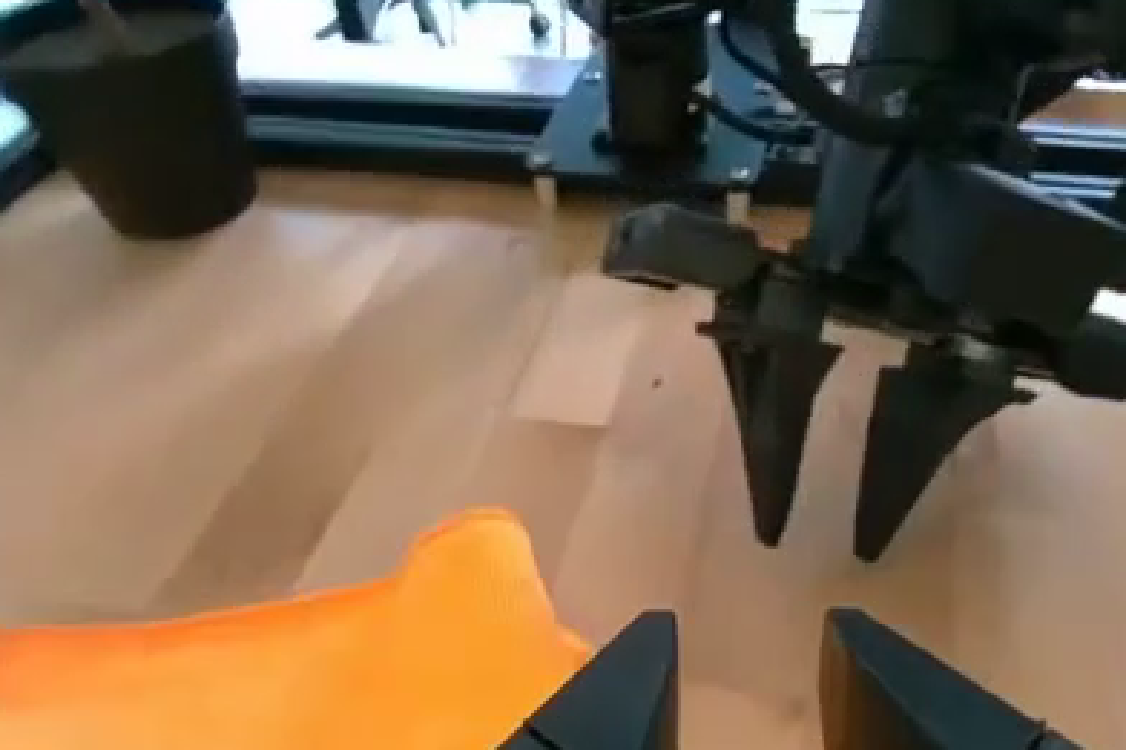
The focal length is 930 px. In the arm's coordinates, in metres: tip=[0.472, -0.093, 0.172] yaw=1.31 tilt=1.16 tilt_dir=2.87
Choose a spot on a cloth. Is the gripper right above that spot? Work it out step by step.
Cloth: at (277, 711)
Spot straight below the gripper: below the picture
Error right in the picture: about -0.134 m
Error up in the picture: about 0.108 m
Picture right, in the arm's axes = (cos(yaw), sin(yaw)) = (cos(1.31), sin(1.31)) = (0.258, 0.966)
Picture up, in the arm's axes = (-sin(yaw), cos(yaw)) = (-0.966, 0.258)
Move = error right * picture right + error up * picture up = -0.134 * (0.258, 0.966) + 0.108 * (-0.966, 0.258) = (-0.139, -0.102) m
Goal = tip + move = (0.472, -0.093) + (-0.139, -0.102) = (0.333, -0.195) m
Length of the move = sqrt((-0.139)^2 + (-0.102)^2) = 0.172 m
Lined up (within 0.02 m)? 0.172 >= 0.02, so no
